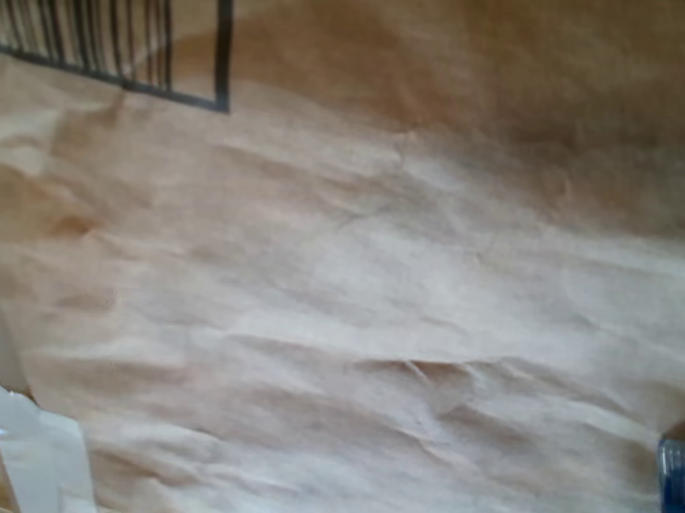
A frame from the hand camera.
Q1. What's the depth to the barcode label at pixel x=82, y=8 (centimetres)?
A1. 17.4 centimetres

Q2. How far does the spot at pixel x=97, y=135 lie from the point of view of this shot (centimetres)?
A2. 20.2 centimetres

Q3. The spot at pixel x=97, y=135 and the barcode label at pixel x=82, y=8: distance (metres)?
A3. 0.036 metres

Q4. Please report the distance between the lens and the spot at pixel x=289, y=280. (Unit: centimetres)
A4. 22.7 centimetres

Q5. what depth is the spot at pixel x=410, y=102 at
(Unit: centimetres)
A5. 16.8 centimetres

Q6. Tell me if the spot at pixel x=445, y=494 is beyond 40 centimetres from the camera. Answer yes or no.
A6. no

